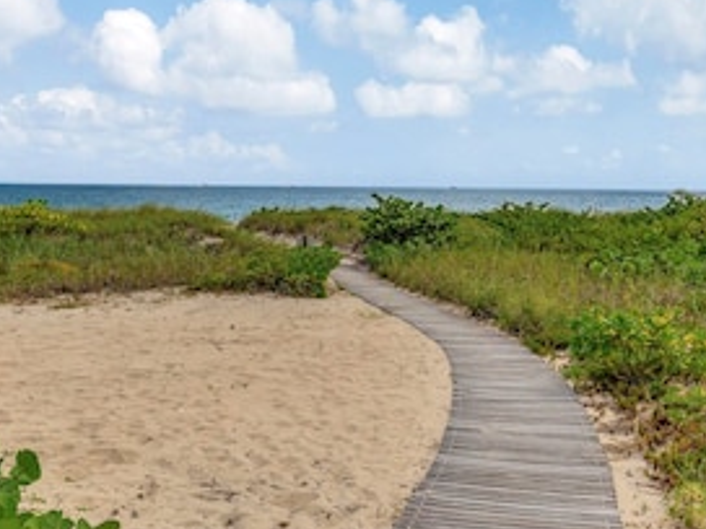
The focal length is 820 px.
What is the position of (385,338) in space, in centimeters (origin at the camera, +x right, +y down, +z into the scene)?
(50, 105, 1206)

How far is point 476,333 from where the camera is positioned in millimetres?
12145

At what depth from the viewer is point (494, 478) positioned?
622 centimetres

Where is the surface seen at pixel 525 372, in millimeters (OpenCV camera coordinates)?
(2008, 1224, 9550)

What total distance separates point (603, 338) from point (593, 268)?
21.3 ft

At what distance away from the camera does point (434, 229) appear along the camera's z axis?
21.8m

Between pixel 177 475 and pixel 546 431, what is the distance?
10.2 ft

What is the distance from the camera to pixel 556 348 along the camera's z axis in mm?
10727

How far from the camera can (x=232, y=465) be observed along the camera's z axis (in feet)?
22.8

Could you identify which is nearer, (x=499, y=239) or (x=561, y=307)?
(x=561, y=307)

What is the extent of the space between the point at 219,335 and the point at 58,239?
11.1 meters

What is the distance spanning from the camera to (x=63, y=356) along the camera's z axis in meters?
11.2

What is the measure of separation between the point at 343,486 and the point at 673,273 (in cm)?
1033

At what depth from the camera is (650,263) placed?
49.1 feet

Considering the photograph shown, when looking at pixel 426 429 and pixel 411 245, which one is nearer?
pixel 426 429

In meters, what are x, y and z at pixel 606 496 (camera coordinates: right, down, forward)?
(1.77, 1.60, 5.81)

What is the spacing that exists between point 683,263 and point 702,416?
8187mm

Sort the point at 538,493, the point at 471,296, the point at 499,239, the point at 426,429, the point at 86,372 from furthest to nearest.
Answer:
the point at 499,239
the point at 471,296
the point at 86,372
the point at 426,429
the point at 538,493

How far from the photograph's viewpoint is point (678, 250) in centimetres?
1569

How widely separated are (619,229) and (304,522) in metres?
15.8

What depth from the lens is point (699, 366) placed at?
28.2 feet

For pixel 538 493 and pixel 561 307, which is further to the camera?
pixel 561 307

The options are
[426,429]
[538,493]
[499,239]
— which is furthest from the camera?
[499,239]
